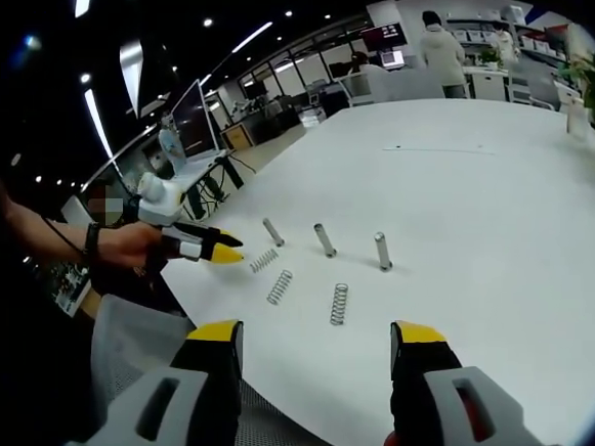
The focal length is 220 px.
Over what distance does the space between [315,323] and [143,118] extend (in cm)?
631.0

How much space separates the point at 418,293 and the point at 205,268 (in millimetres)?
413

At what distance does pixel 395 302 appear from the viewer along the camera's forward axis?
217 mm

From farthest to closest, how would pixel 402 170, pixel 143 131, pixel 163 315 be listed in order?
pixel 143 131 → pixel 402 170 → pixel 163 315

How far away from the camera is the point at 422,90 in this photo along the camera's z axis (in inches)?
37.69

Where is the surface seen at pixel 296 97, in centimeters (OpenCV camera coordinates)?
(-7.3, -318.3, 484.3)

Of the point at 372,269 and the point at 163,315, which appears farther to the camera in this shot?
the point at 163,315

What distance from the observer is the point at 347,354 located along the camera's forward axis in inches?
7.68

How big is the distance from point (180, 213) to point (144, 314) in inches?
7.41

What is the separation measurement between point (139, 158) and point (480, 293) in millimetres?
6307

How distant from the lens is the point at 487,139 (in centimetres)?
36.2

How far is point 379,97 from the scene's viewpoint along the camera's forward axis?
1.084 m

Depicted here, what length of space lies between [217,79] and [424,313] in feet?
21.250

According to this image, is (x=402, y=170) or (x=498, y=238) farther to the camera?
(x=402, y=170)

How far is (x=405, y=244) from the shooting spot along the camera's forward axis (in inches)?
10.66

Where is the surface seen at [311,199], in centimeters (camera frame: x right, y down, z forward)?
(3.1, -5.0, 46.3)

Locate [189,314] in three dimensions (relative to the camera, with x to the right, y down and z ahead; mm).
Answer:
(-206, 170, 347)

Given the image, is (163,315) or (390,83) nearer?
(163,315)

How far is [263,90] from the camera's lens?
482.6cm

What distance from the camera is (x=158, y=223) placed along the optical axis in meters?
0.277

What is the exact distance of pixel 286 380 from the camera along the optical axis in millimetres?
197

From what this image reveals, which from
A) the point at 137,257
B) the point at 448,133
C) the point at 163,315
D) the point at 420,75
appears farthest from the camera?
the point at 420,75

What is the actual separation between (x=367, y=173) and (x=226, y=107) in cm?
587.6
